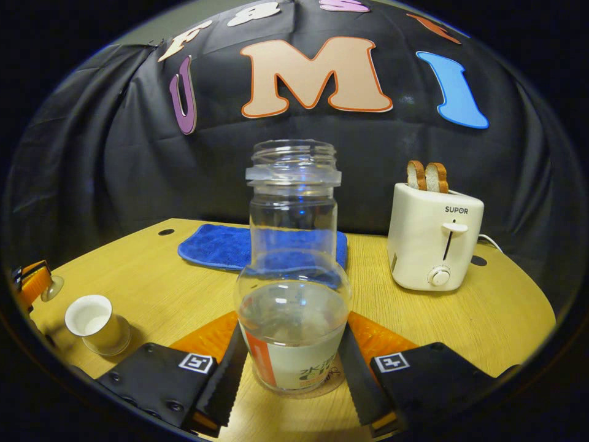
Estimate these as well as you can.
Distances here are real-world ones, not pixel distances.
Can you estimate how far the point at column 369, row 265 is from the point at column 302, row 188? Around 32.9 cm.
Depth to the point at column 275, row 298, please. I'd say 7.8 cm.
Checking: how far is the point at column 275, row 298 from the point at column 438, row 185? Just about 33.2 cm.
For this image, determine the depth of the point at column 438, row 185. Looks like 26.2 cm.
Please tell me the depth of the point at column 446, row 311 as seen from the camera. It's roughly 18.2 cm from the lens.
Camera-to-point at column 369, row 265 range? It's about 34.7 cm away.
what is distance of the point at column 439, row 179 to the camera Around 25.8 cm.
Tell me how far into the scene the point at column 304, row 196 sits, measured from the camera. I'd estimate 7.3 cm.
